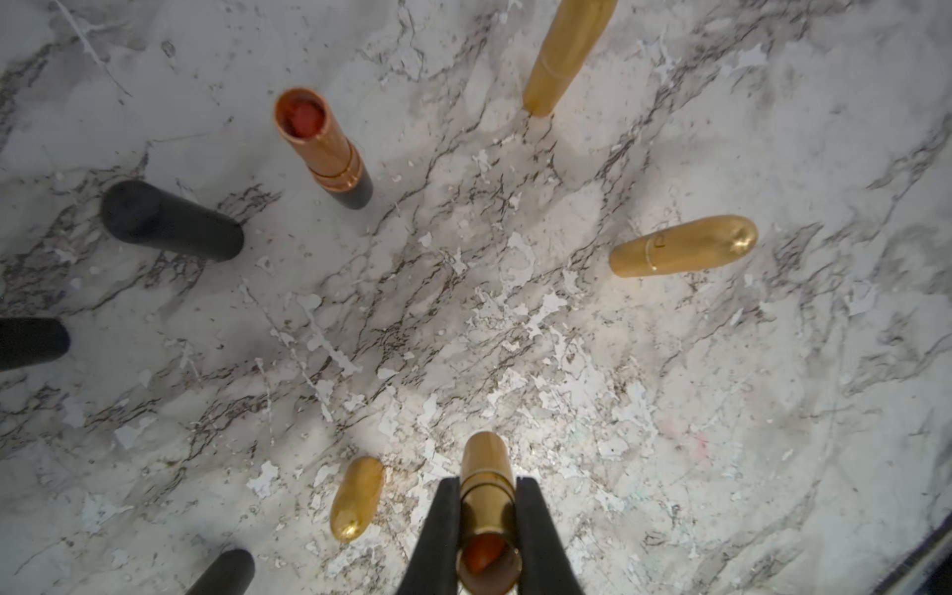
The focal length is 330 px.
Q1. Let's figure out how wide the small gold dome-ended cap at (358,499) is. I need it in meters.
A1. 0.018 m wide.

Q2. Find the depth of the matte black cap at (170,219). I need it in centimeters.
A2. Somewhere near 11.3 cm.

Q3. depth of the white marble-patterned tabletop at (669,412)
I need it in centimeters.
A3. I'd say 18.9 cm.

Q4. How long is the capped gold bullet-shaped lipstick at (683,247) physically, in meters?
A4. around 0.069 m

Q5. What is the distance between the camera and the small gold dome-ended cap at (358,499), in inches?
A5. Somewhere near 5.4 in.

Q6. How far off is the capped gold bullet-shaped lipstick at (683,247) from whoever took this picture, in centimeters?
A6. I'd estimate 13.3 cm.

